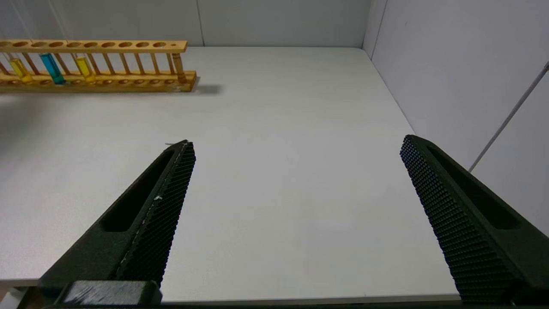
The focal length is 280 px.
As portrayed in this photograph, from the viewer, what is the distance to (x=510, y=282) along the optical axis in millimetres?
66

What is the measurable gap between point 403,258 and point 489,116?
210 millimetres

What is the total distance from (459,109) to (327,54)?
1.461 feet

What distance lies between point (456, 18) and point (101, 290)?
1.691 feet

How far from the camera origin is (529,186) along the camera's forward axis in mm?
293

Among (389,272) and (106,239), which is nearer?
(106,239)

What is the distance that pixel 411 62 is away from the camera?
1.734 feet

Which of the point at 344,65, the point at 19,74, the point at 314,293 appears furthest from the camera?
the point at 344,65

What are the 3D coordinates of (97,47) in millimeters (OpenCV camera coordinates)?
(-327, -201, 504)

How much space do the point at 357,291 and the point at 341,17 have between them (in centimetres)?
69.9

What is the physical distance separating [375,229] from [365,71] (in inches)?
18.95

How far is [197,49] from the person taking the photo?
2.488ft

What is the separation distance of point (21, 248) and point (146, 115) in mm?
284

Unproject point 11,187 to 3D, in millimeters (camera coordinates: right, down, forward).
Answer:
(-289, 32, 302)

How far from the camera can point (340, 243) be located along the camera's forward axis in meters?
0.307

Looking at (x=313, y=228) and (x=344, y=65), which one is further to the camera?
(x=344, y=65)

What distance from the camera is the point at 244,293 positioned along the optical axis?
24.3 centimetres

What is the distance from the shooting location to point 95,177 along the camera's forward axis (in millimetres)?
336

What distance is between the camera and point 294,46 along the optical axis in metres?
0.783

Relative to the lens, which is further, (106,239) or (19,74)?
(19,74)

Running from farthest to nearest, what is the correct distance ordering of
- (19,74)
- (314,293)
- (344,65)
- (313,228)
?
(344,65), (19,74), (313,228), (314,293)

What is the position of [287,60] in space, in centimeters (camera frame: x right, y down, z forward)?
(2.7, -25.3, 72.2)

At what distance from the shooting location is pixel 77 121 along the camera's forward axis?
43.9 cm
